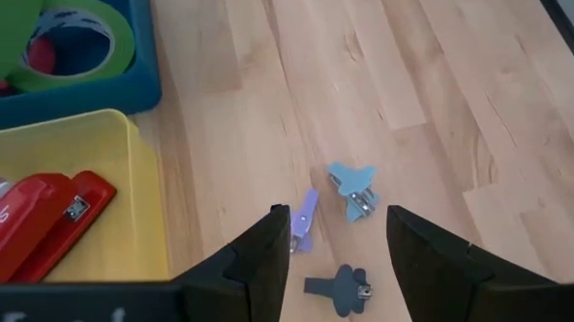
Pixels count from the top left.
Operator: How far to the side of the end effector does the blue bin at (128,92) lie?
a: right by 0.176 m
b: left by 0.176 m
Robot: b: left by 0.176 m
Operator: How far ahead of your fingertips is the blue bin at (128,92), counting only the way the gripper faces?
a: 0.131 m
b: 0.188 m
c: 0.270 m
Robot: b: 0.188 m
